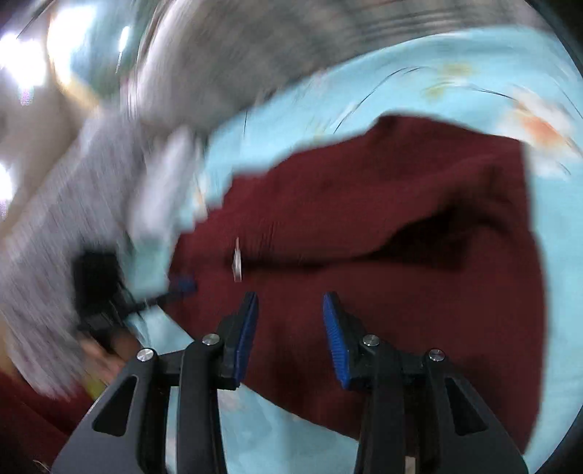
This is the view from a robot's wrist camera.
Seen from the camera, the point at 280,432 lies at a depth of 13.5 cm.
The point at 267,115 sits 37.5 cm from the camera.
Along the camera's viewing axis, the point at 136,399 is 4.3 cm out.
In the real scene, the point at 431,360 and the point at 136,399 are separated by 10.0 cm, point to point.
